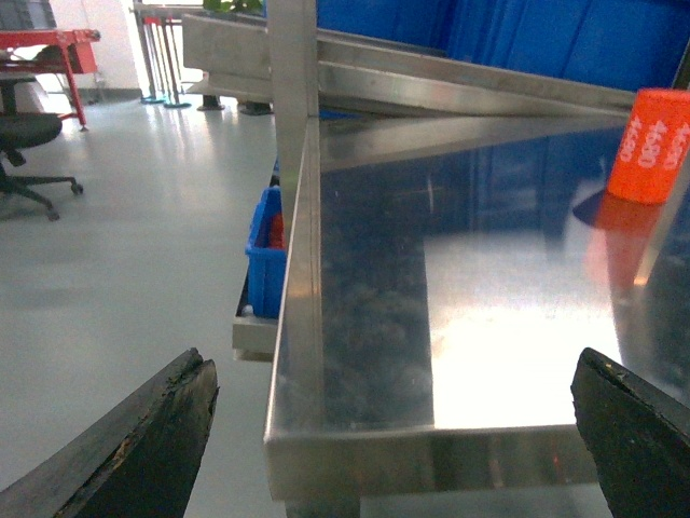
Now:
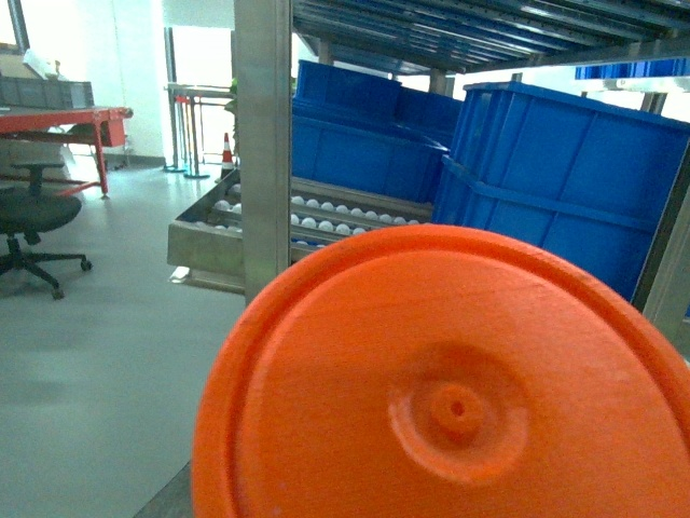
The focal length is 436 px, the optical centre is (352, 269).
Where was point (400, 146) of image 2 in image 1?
out of view
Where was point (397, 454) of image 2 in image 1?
out of view
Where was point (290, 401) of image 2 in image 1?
out of view
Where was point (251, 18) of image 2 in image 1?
out of view
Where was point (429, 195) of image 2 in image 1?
[440, 43]
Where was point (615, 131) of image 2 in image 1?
out of view
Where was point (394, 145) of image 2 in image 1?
out of view
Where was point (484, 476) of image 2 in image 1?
out of view
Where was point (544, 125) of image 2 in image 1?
out of view
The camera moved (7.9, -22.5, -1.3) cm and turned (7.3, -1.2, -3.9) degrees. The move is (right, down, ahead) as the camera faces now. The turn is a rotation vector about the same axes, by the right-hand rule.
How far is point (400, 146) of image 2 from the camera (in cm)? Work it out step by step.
In image 1: out of view, so can't triangulate
Depth by eye ≈ 115.2 cm
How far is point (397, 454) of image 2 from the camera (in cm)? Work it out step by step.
In image 1: out of view, so can't triangulate
Depth by eye ≈ 6.9 cm
